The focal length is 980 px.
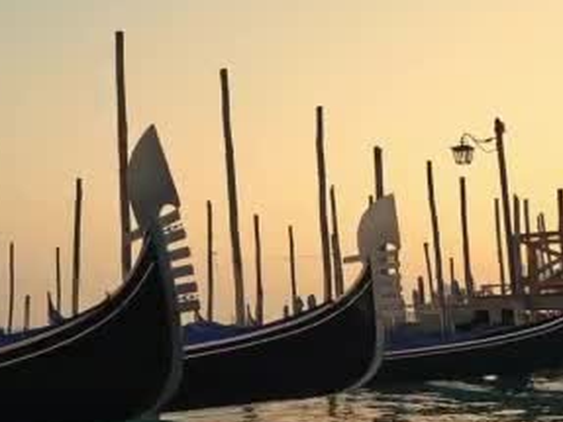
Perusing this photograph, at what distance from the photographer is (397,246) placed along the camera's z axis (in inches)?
392

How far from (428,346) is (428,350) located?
63mm

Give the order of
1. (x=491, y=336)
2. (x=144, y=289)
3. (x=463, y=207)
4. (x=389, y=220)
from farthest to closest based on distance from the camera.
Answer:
1. (x=463, y=207)
2. (x=491, y=336)
3. (x=389, y=220)
4. (x=144, y=289)

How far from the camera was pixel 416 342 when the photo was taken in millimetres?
15914

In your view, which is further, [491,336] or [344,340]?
[491,336]

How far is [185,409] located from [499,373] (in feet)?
24.2

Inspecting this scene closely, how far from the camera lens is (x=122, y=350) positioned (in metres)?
7.29

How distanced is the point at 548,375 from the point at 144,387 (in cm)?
1688

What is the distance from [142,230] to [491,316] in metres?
14.6

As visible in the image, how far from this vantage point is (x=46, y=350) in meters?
7.28

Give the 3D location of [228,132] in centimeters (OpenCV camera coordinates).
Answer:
(-90, -133, 1659)

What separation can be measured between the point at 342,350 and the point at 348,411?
4.02m

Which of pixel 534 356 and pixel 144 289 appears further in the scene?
pixel 534 356

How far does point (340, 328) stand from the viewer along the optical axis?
10.8 m

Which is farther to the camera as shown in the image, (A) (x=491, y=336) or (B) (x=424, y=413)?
(A) (x=491, y=336)

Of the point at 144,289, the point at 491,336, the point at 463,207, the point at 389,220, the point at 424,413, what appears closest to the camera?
the point at 144,289

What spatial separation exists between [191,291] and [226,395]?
4181 millimetres

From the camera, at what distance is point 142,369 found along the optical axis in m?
7.40

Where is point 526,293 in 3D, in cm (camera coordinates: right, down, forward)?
(452, 152, 1880)

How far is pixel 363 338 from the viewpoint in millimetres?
10986

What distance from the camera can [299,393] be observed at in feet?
36.7

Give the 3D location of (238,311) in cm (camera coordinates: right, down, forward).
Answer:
(-76, 175, 1730)

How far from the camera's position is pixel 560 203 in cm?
2211
